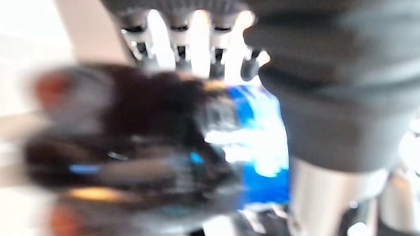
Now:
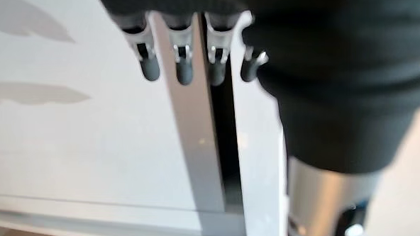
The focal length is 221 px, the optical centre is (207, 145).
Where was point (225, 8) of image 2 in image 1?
on the gripper
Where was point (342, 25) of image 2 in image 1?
on the gripper
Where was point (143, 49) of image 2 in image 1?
on the gripper
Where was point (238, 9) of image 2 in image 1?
on the gripper
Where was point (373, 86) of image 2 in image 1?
on the gripper
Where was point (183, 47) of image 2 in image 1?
on the gripper
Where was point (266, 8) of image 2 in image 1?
on the gripper
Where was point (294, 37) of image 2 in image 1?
on the gripper
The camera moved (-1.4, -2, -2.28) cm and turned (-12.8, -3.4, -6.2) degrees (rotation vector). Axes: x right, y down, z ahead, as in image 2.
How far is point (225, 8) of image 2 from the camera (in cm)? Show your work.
Same point in image 1: it moves with the camera, so can't triangulate
Depth ~ 6.8 cm
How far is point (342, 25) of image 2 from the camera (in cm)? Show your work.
Same point in image 1: it moves with the camera, so can't triangulate
Depth ~ 4.5 cm
